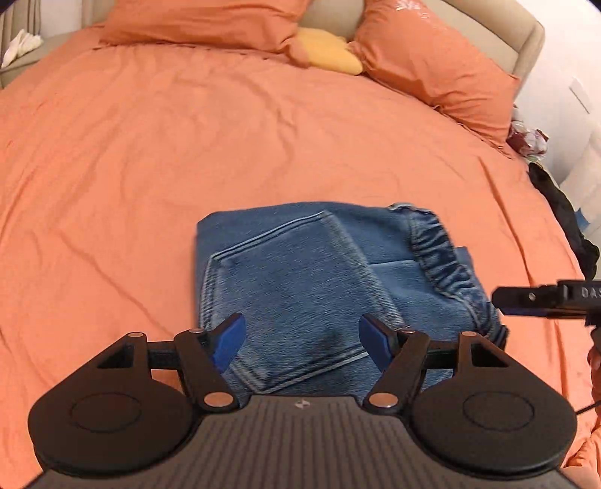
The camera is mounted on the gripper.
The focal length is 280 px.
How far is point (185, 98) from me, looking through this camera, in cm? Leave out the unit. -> 43.2
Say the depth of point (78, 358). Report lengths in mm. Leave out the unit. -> 175
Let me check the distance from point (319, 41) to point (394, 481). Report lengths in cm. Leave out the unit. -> 93.4
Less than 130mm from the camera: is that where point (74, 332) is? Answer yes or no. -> no
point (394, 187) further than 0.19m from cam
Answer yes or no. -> yes
